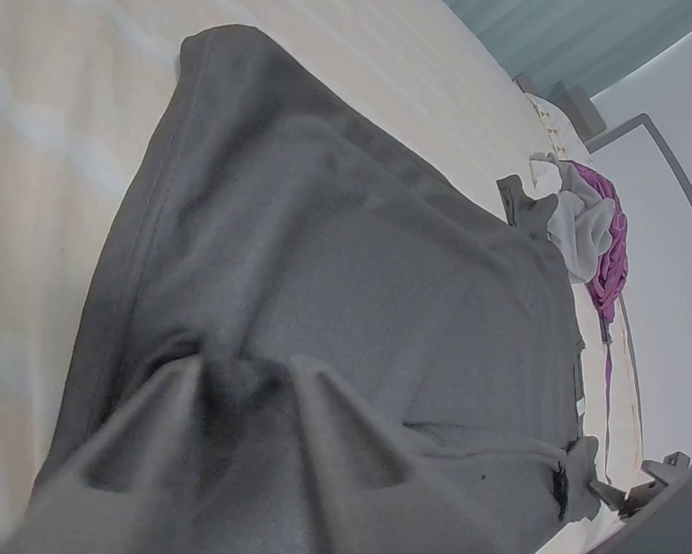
What is the depth value of point [54, 451]?
A. 3.9 cm
B. 6.8 cm
C. 2.3 cm
D. 11.8 cm
Answer: B
What distance is point [239, 230] from the camera at?
A. 7.0 cm
B. 12.7 cm
Answer: B
Is distance camera to point [300, 142] smaller than 6.7 cm?
A. No
B. Yes
Answer: A
Is point [40, 454] at a shallower depth than point [516, 445]?
A. No
B. Yes
Answer: B
Which of these two is further from the camera: point [35, 146], point [458, 373]?
A. point [458, 373]
B. point [35, 146]
Answer: A
how far between point [516, 445] and point [40, 454]
A. 51.0 cm
B. 29.7 cm
C. 17.3 cm
D. 87.6 cm
Answer: B
